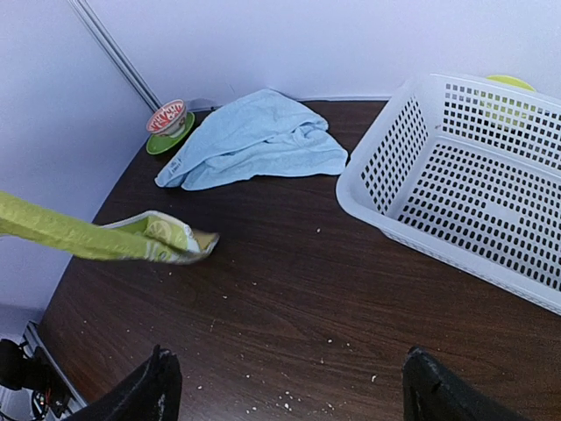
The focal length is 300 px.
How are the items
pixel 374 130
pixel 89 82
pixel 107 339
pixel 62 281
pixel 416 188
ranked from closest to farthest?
1. pixel 374 130
2. pixel 416 188
3. pixel 107 339
4. pixel 62 281
5. pixel 89 82

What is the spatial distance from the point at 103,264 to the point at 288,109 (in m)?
0.496

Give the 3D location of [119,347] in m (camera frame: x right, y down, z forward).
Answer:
(-0.275, 0.231, 0.405)

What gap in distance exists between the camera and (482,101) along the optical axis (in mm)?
330

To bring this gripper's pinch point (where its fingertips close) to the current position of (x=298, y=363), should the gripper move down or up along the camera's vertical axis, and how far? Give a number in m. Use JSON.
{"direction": "down", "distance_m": 0.124}

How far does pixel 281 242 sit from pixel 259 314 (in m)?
0.106

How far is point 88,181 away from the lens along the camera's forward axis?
67.8 centimetres

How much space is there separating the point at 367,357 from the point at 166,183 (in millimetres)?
486

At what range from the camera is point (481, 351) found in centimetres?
24.2

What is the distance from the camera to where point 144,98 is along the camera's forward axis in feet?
2.597

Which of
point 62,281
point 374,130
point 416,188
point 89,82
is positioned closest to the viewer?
point 374,130

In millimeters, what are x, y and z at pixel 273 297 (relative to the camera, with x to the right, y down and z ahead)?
(-14, 114, 372)

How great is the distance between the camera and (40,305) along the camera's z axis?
543mm

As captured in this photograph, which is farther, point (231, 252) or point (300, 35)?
point (300, 35)

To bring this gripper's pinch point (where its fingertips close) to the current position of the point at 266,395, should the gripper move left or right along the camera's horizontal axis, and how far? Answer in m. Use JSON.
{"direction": "left", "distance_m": 0.023}

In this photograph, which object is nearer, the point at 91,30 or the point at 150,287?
the point at 150,287

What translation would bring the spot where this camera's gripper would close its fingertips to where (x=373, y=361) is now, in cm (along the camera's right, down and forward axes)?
(9.5, 11.1, 19.1)

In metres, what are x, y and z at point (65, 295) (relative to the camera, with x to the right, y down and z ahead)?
(-0.506, 0.199, 0.535)

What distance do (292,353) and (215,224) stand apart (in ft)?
0.821

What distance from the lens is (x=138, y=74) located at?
0.740 metres

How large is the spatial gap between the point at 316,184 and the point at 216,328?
10.13 inches

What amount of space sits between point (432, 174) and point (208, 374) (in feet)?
1.339

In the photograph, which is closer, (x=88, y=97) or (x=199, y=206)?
(x=199, y=206)

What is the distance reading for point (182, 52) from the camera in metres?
0.625

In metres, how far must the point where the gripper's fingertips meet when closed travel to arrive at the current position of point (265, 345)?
0.272

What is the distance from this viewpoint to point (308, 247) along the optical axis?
39.7 centimetres

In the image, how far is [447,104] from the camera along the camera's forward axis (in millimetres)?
370
